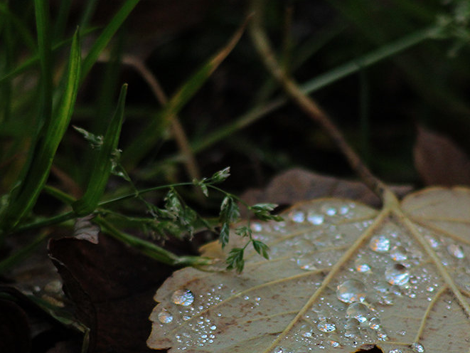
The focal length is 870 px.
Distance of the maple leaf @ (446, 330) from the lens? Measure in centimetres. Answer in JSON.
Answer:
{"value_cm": 15.5}
